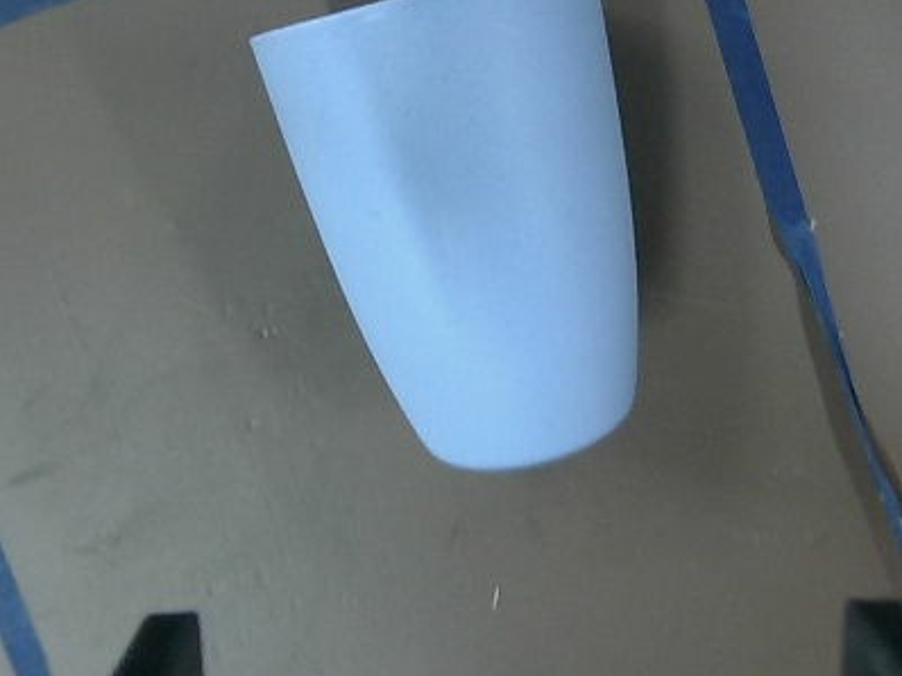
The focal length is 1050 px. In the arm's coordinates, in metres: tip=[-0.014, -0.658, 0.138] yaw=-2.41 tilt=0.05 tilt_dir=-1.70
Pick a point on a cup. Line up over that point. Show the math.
Cup: pixel (445, 112)
Going straight down, the gripper lands at: (480, 479)
Error right in the image ≈ -0.007 m
Error up in the image ≈ 0.082 m
Image right, in the arm's axes = (cos(yaw), sin(yaw)) = (cos(-2.41), sin(-2.41)) = (-0.744, -0.668)
Image up, in the arm's axes = (-sin(yaw), cos(yaw)) = (0.668, -0.744)
Move = error right × image right + error up × image up = -0.007 × (-0.744, -0.668) + 0.082 × (0.668, -0.744) = (0.060, -0.056) m
Goal = tip + move = (-0.014, -0.658) + (0.060, -0.056) = (0.046, -0.714) m
Length of the move = √(0.060² + (-0.056)²) = 0.082 m
Lined up before the move (within 0.02 m)? 0.082 ≥ 0.02, so no
